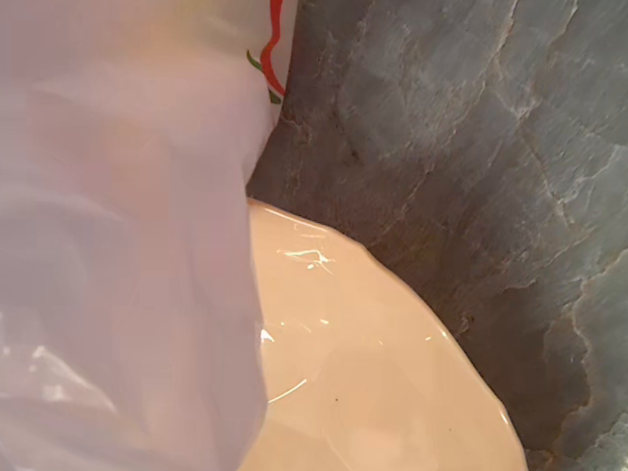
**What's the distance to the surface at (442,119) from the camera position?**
The camera is 247 mm from the surface at (442,119).

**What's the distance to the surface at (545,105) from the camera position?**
The camera is 216 mm from the surface at (545,105).

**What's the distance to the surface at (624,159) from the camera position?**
The camera is 200 mm from the surface at (624,159).

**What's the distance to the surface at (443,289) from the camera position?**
The camera is 264 mm from the surface at (443,289).

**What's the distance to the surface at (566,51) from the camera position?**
The camera is 207 mm from the surface at (566,51).

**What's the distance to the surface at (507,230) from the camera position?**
The camera is 236 mm from the surface at (507,230).

